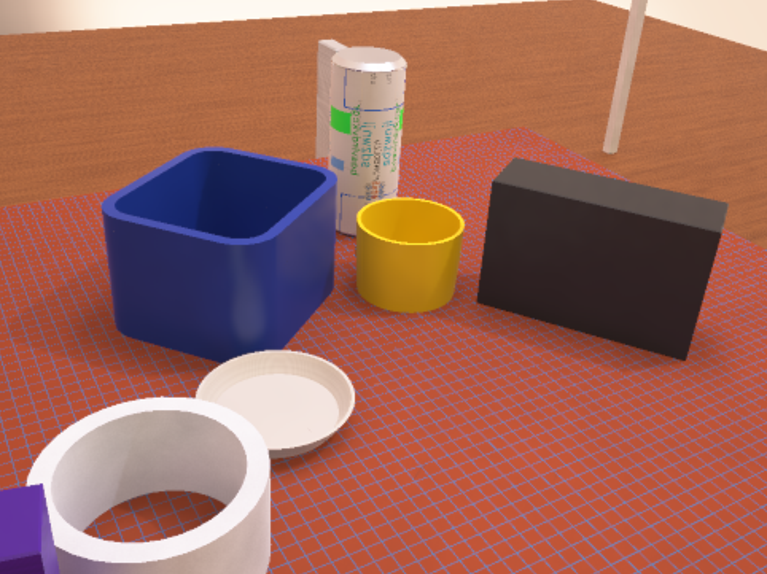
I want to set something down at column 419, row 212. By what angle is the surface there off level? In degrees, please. about 89 deg
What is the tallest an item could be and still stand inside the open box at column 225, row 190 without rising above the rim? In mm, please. about 72 millimeters
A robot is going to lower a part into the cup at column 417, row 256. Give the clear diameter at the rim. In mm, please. about 66 millimeters
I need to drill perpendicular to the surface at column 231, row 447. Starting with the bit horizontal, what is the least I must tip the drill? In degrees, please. about 0 deg
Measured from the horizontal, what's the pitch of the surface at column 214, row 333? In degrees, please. about 90 deg
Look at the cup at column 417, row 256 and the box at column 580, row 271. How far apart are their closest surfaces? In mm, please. about 15 millimeters
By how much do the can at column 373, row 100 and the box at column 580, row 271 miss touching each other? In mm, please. about 94 millimeters
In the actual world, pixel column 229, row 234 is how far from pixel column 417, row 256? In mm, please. about 147 millimeters
